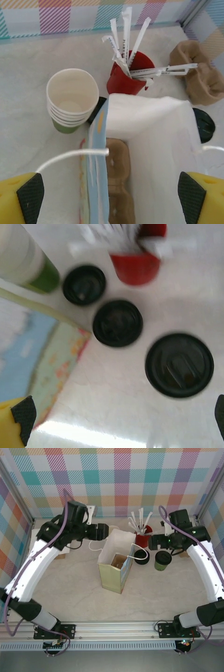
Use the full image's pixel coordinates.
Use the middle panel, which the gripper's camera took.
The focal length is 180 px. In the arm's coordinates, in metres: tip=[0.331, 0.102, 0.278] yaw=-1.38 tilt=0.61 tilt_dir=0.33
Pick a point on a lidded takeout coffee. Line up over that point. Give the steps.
Lidded takeout coffee: pixel (179, 365)
Going straight down, the gripper lands at: (137, 374)
Offset right in the picture ≈ 0.055 m
Offset up in the picture ≈ 0.018 m
Picture right, in the arm's axes = (cos(yaw), sin(yaw)) = (cos(-1.38), sin(-1.38)) = (0.190, -0.982)
Picture up, in the arm's axes = (-sin(yaw), cos(yaw)) = (0.982, 0.190)
Move = offset right · picture right + offset up · picture up = 0.055 · (0.190, -0.982) + 0.018 · (0.982, 0.190) = (0.028, -0.051) m
Target = tip + move = (0.331, 0.102) + (0.028, -0.051) = (0.359, 0.051) m
Distance to move = √(0.028² + (-0.051)²) = 0.058 m
Lined up before moving (within 0.02 m)? 0.058 ≥ 0.02, so no
